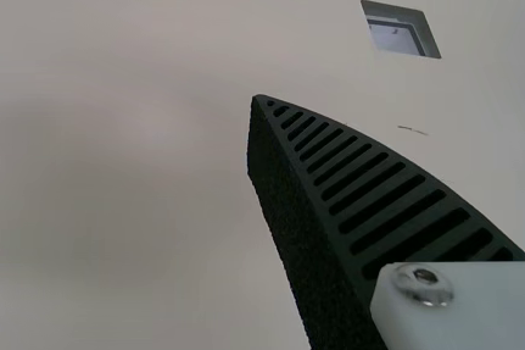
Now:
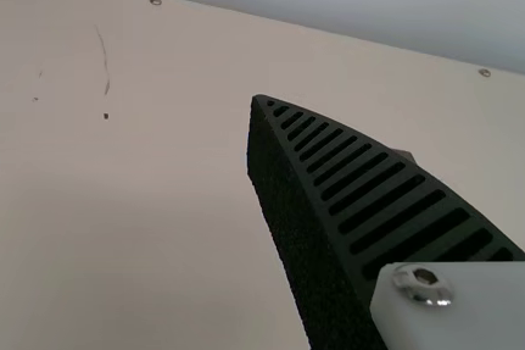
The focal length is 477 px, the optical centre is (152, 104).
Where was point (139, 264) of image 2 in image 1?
[113, 138]
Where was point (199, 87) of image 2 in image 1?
out of view
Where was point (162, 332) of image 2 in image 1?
[138, 210]
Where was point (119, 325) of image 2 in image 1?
[91, 204]
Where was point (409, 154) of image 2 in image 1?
[421, 13]
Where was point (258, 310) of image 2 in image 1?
[244, 185]
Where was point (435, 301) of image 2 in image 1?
on the gripper
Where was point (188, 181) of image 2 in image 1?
[170, 44]
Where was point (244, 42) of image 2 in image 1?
out of view
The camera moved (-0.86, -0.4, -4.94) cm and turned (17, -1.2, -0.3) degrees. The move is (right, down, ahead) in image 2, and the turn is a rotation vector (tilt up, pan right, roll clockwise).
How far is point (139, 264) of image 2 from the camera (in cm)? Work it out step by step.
Match in image 1: (113, 138)
Lens distortion: small
With the camera's turn undone = (113, 138) rotated by (-17, 1.2, 0.3) degrees = (120, 287)
Shift in y = 287 − 264 = 23 px
Pixels from centre = 287 − 104 = 183 px
Depth = (focal length × move down − pixels from centre × move ahead) ÷ shift = (477 × (-0.4) − 183 × (-4.94)) ÷ 23 = (-190.8 − (-904.02)) ÷ 23 = 713.22 ÷ 23 = 31.0 cm
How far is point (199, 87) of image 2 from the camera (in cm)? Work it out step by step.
Match in image 1: out of view, so can't triangulate
Depth ≈ 45.3 cm
